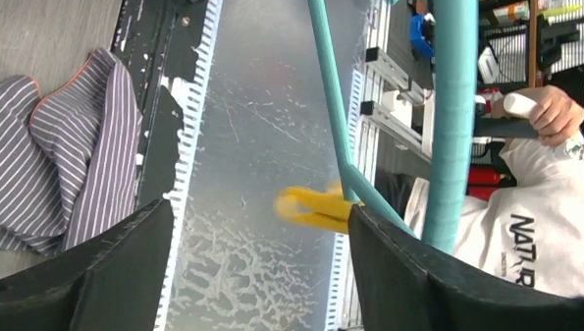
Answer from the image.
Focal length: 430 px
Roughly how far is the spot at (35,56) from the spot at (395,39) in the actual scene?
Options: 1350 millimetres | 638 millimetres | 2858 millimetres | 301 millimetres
2858 millimetres
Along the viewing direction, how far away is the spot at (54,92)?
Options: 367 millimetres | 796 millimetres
367 millimetres
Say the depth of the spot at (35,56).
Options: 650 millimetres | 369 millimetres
369 millimetres
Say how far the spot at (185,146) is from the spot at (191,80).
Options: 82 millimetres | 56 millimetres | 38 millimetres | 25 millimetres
82 millimetres
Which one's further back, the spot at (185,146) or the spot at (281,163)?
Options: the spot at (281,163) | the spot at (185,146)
the spot at (281,163)
